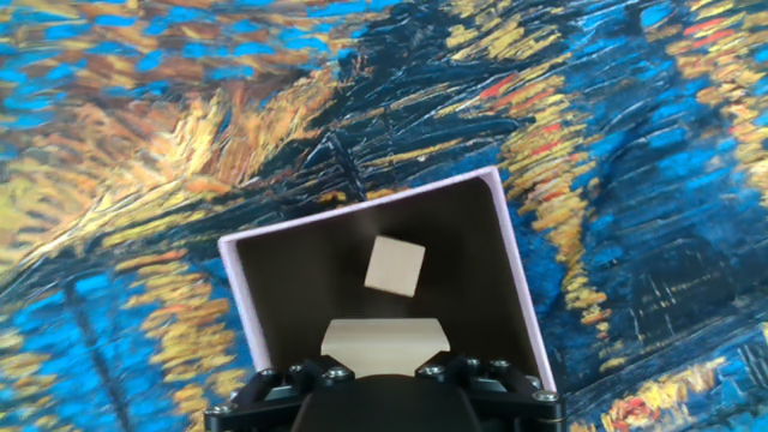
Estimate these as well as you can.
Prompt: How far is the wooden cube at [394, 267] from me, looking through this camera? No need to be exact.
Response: It's 319 mm away.

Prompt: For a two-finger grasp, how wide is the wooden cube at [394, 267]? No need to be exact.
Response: Roughly 29 mm.

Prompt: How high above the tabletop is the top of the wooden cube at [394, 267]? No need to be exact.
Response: Its top is 31 mm up.

